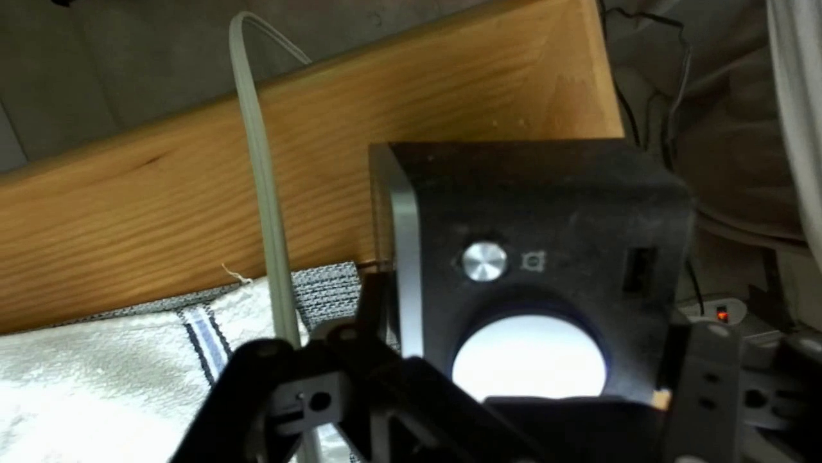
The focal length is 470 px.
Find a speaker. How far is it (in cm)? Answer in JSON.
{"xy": [532, 230], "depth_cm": 11.5}
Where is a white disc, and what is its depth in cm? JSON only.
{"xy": [529, 357], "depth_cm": 12.3}
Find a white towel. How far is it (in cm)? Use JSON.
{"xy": [106, 380], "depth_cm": 22.0}
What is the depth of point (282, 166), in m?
0.196
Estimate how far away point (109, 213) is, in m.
0.211
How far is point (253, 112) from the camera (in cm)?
18.2
